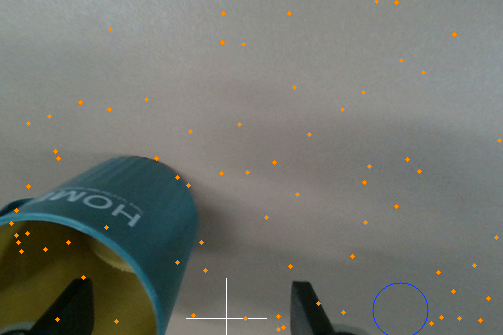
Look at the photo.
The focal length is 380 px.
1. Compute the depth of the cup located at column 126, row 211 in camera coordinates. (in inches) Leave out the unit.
5.8
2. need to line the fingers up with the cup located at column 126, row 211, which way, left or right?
left
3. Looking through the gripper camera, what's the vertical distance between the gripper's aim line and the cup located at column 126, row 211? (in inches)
1.5 up
